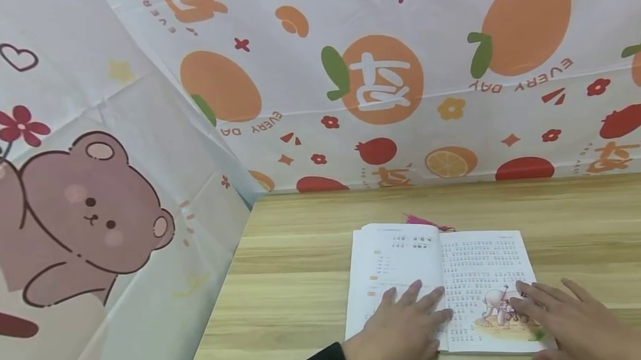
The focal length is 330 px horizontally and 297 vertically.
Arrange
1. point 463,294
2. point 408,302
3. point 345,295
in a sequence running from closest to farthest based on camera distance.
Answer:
point 408,302
point 463,294
point 345,295

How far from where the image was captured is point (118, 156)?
449 millimetres

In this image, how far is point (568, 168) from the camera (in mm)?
588

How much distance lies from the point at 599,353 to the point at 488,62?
413mm

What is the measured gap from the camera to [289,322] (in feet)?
1.664

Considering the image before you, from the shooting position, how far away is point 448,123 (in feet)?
1.738

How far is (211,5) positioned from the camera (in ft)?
1.451

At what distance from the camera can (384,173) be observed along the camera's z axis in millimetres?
657

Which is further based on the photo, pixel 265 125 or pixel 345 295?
pixel 265 125

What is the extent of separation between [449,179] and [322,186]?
27.1 cm

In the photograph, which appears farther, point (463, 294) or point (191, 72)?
point (191, 72)

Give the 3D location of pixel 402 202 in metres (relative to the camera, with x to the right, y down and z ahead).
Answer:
(0.168, 0.050, 0.654)

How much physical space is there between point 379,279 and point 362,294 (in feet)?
0.124

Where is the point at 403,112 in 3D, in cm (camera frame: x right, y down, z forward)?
(13.5, -12.0, 52.8)

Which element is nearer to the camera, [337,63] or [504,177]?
[337,63]

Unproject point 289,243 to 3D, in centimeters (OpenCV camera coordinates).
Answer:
(-5.7, 13.4, 63.2)

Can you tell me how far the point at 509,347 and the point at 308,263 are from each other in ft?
1.130

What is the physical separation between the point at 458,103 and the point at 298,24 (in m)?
0.262

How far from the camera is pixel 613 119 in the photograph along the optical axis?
48.9 cm

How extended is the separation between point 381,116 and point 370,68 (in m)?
0.090

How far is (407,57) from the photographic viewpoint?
458mm

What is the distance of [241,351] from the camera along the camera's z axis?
0.493 meters

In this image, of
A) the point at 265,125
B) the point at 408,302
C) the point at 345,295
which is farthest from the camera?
the point at 265,125
